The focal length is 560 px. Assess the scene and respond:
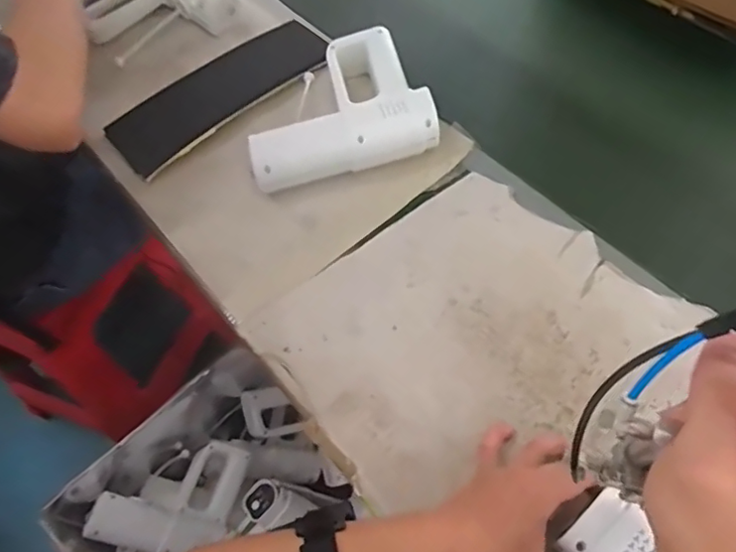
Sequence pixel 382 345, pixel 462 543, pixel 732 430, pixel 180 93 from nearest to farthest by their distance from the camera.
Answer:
pixel 732 430, pixel 462 543, pixel 382 345, pixel 180 93

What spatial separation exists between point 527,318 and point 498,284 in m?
0.045

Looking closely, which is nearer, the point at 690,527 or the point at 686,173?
the point at 690,527

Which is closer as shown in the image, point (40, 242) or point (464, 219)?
point (464, 219)

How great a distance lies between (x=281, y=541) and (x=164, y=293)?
79.7 cm

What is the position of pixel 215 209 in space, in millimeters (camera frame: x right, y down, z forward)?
(-175, -76, 641)

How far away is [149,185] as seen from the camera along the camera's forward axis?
662 millimetres

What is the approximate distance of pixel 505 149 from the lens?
807mm

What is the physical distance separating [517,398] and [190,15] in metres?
0.704

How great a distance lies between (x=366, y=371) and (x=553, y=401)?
0.559 ft

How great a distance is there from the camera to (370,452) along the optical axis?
48.3 centimetres

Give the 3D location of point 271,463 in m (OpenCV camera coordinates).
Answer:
(-0.173, 0.335, 1.001)

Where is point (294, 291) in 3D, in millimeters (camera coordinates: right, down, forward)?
(-76, 16, 574)

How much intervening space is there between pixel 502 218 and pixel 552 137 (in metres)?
0.280

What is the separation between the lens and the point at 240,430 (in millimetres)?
1098

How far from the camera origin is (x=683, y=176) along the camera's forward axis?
0.793 metres

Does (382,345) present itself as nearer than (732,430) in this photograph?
No

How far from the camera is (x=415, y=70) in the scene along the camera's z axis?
2.404 ft

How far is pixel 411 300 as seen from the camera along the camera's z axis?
1.839 feet

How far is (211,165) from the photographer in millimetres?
674

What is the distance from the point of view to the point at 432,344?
530 mm

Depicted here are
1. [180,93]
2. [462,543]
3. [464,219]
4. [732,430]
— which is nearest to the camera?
[732,430]

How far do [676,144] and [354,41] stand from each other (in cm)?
47.6
